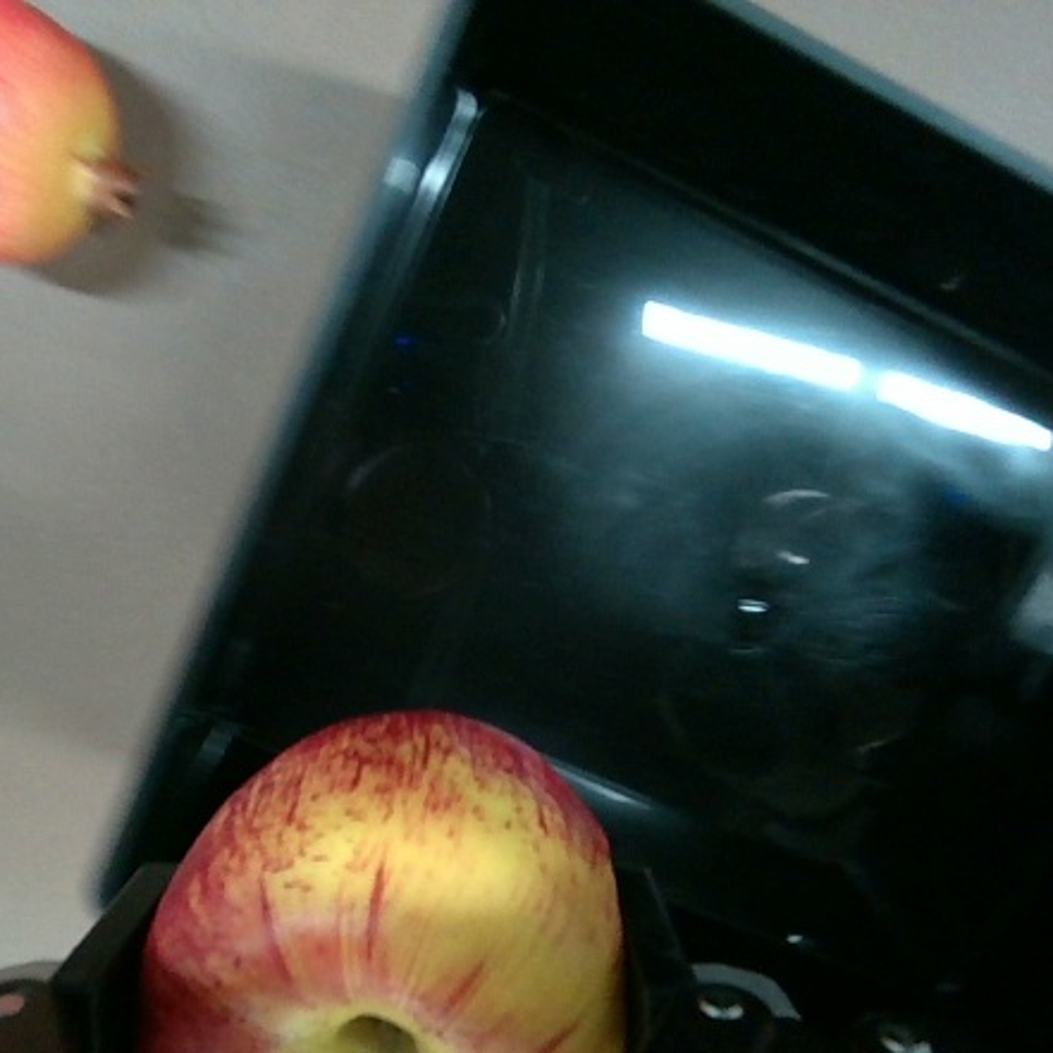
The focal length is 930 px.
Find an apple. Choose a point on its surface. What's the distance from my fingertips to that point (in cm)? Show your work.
Where the fingertips would meet: pixel (393, 933), depth: about 16.4 cm
Apple: pixel (383, 961), depth: about 11.8 cm
Forward = object depth - fingertip depth = 11.8 - 16.4 = -4.6 cm
Right of the fingertips: about 0.2 cm
Down from the fingertips: about -1.4 cm
Straight-line distance = sqrt(forward^2 + right^2 + down^2) = sqrt((-4.6)^2 + 0.2^2 + (-1.4)^2) = 4.8 cm
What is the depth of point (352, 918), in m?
0.119
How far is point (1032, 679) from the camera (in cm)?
34.6
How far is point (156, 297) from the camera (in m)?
0.314
